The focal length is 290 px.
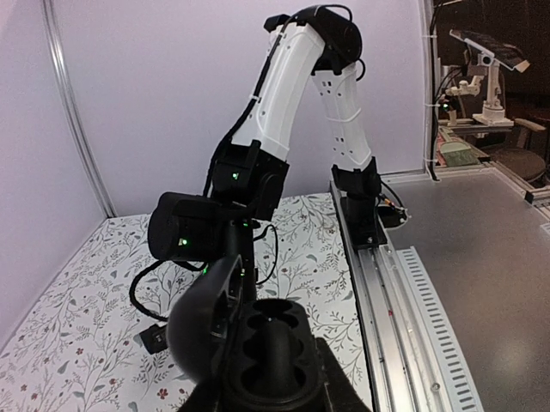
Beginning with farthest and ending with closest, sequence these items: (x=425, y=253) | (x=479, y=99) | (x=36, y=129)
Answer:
(x=479, y=99)
(x=36, y=129)
(x=425, y=253)

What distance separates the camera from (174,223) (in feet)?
0.876

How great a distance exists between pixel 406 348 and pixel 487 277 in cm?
21.1

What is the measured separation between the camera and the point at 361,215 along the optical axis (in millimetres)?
573

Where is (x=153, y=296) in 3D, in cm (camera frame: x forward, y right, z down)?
(51.0, -22.8, 18.1)

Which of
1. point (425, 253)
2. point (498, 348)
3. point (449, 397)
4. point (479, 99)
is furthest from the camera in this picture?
point (479, 99)

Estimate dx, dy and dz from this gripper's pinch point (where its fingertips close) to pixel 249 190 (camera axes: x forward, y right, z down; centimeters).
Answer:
(22.0, -2.5, -6.4)

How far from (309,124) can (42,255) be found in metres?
0.787

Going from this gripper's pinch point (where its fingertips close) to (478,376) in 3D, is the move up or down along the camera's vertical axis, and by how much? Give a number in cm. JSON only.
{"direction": "down", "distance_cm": 17.1}

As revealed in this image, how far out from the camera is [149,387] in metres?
0.336

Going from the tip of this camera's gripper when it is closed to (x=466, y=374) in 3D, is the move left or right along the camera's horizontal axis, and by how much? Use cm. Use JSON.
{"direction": "right", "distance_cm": 24.6}

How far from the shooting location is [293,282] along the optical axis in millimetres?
495

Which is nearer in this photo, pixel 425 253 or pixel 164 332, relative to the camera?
pixel 164 332

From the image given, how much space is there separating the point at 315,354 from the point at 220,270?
0.119ft

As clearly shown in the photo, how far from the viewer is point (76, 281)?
22.70 inches

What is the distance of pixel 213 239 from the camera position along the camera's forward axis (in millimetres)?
297

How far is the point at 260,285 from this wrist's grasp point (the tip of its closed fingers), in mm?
421

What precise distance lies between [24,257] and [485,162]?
1334mm

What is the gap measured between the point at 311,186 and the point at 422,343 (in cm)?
55.7

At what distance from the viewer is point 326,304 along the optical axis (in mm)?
438

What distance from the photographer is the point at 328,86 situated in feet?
1.365

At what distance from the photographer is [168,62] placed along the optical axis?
678 mm

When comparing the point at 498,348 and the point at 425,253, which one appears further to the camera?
the point at 425,253

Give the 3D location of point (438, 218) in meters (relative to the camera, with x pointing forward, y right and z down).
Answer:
(0.576, 0.366, 0.036)

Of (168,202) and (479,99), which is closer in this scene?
(168,202)

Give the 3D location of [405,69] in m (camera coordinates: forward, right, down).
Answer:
(0.648, 0.340, -0.339)

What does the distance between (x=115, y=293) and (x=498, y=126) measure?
1.484 m
